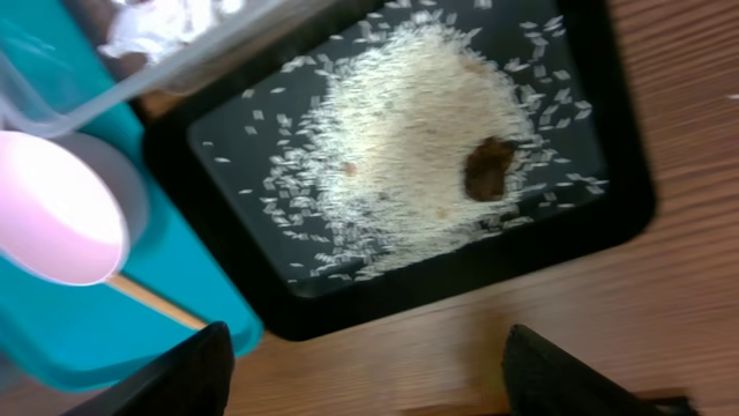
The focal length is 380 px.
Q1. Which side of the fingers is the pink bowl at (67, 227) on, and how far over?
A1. left 24.8 centimetres

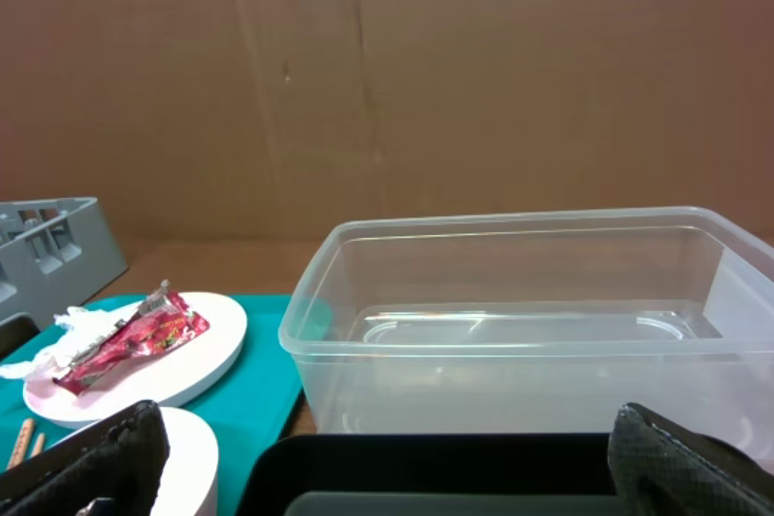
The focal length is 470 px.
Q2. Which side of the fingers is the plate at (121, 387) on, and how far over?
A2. left 23.0 centimetres

